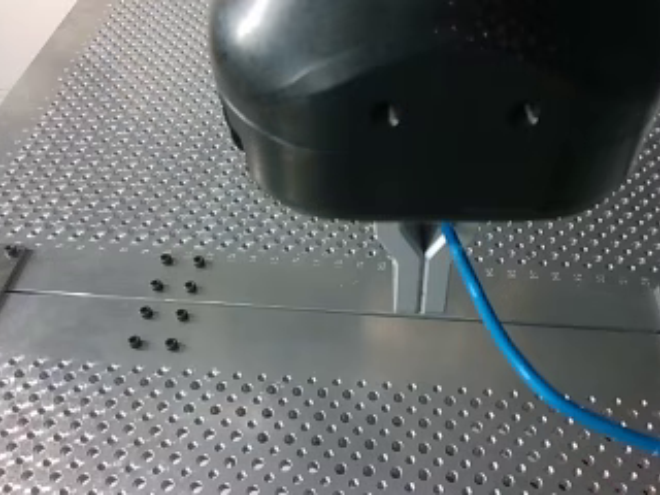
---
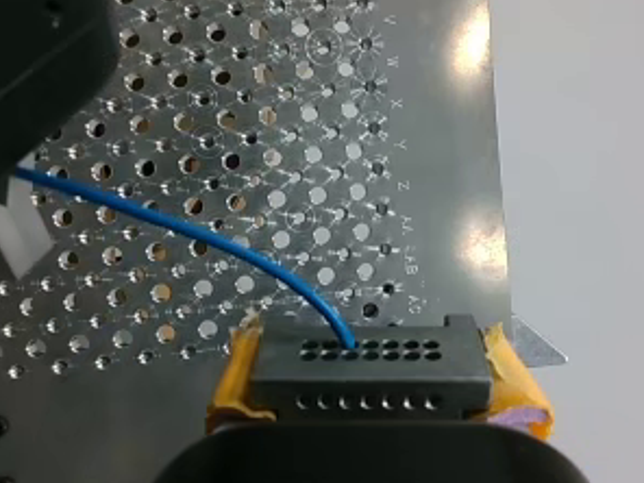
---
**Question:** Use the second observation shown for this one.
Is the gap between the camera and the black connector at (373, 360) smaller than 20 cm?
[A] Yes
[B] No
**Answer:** [A] Yes

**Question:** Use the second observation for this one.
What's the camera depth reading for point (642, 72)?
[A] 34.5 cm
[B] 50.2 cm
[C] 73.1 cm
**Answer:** [A] 34.5 cm

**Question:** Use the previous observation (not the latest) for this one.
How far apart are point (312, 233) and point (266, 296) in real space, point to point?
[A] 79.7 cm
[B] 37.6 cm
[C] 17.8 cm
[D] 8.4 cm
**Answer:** [D] 8.4 cm

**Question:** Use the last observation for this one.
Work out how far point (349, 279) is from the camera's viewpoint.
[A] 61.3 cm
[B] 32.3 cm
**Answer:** [B] 32.3 cm

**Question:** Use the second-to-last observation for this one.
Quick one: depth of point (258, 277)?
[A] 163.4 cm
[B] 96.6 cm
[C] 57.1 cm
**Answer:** [C] 57.1 cm

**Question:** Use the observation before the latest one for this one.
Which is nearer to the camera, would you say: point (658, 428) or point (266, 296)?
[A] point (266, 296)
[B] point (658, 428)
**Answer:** [B] point (658, 428)

